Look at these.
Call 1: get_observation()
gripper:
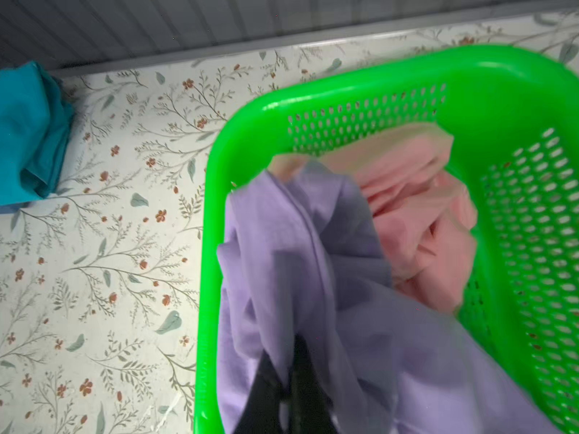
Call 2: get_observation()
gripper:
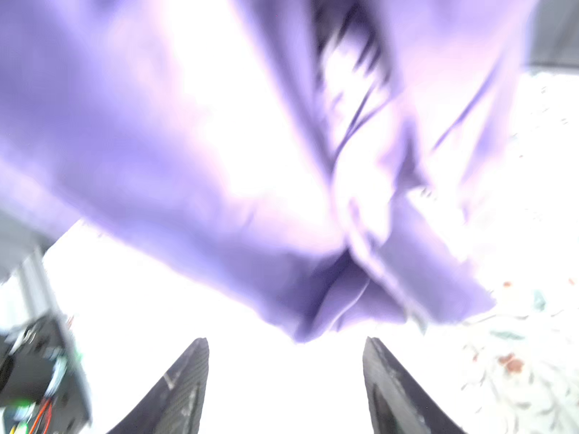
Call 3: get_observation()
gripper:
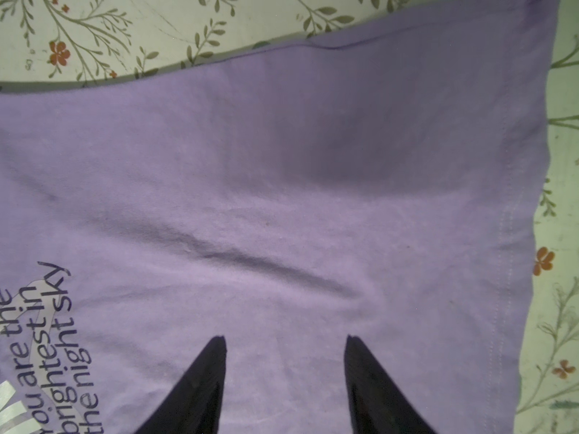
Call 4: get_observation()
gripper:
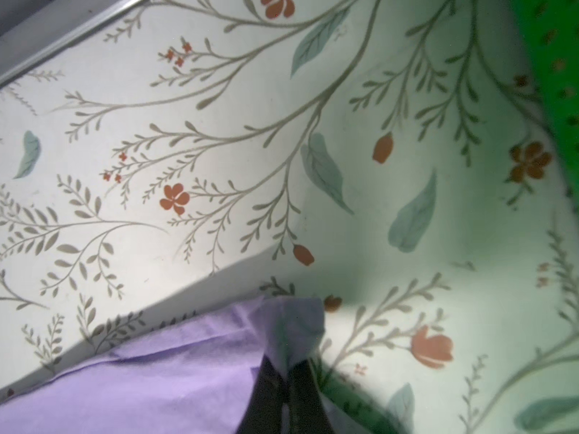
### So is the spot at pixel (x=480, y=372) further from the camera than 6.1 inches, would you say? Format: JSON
{"estimate": false}

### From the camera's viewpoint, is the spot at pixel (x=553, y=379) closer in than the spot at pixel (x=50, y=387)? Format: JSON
{"estimate": true}

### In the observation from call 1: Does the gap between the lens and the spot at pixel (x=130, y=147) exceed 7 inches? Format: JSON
{"estimate": true}

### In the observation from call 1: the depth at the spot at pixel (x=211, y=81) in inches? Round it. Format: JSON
{"estimate_in": 14}

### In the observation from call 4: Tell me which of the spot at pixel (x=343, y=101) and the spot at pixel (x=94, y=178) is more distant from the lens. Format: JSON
{"estimate": "spot at pixel (x=94, y=178)"}

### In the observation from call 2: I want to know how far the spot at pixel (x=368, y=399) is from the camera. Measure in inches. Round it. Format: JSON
{"estimate_in": 4}

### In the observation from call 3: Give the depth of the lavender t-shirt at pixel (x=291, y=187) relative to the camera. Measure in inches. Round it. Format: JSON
{"estimate_in": 6}

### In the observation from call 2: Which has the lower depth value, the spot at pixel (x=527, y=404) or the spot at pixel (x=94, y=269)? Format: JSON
{"estimate": "spot at pixel (x=527, y=404)"}

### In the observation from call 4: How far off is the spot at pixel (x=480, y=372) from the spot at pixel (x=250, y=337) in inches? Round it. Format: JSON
{"estimate_in": 4}

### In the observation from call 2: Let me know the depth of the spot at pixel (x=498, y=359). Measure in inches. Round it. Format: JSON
{"estimate_in": 9}

